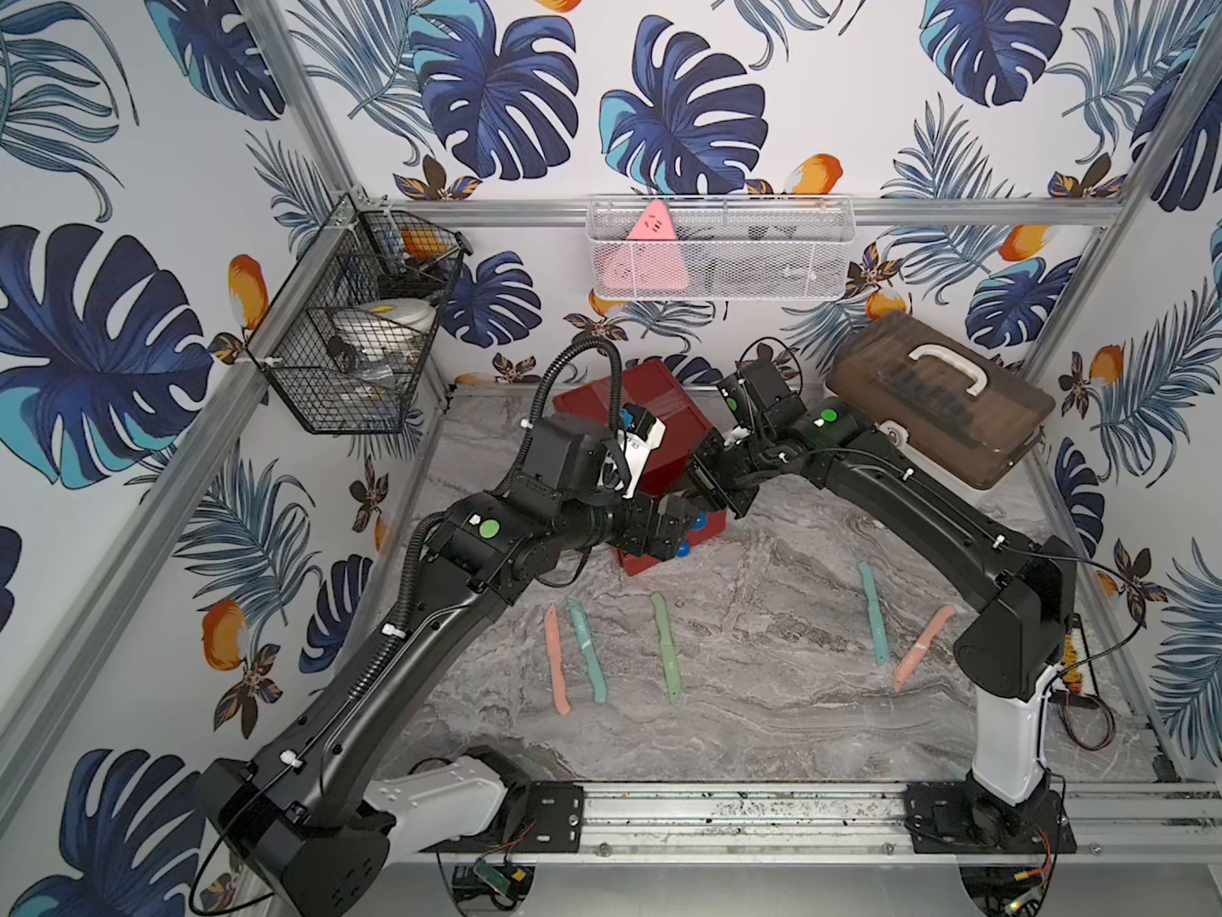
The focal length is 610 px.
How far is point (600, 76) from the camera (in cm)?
82.1
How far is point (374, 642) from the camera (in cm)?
42.8
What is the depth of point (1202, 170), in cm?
81.9
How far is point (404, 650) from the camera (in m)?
0.42
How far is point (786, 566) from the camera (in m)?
0.99
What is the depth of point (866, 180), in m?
0.94
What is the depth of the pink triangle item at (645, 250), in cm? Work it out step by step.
Actual size ≈ 11.7 cm
Endpoints: (645, 210), (645, 291)
Size in pixels = 291 - 210 = 81 px
Depth = focal length · actual size / size in pixels = 610 · 11.7 / 81 = 88.1 cm
